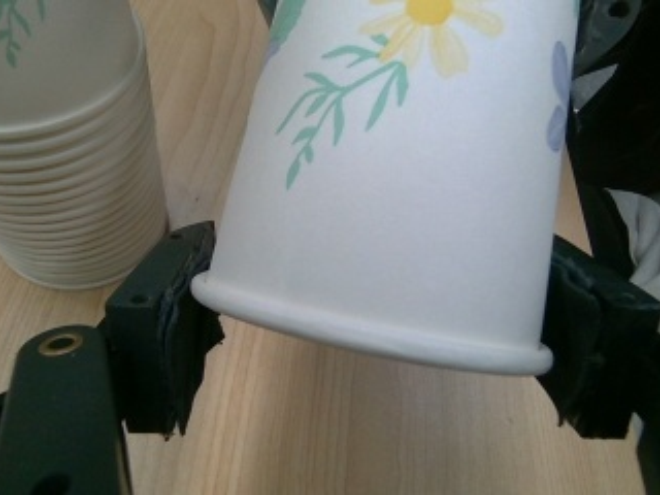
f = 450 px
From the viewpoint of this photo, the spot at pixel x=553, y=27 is 6.8 cm away.
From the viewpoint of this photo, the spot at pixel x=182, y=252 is 8.8 cm away.
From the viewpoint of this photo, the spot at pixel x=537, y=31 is 6.6 cm away.
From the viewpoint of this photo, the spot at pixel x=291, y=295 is 6.4 cm away.
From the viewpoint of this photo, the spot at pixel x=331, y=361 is 19.5 cm away.
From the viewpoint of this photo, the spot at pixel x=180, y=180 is 22.3 cm away.
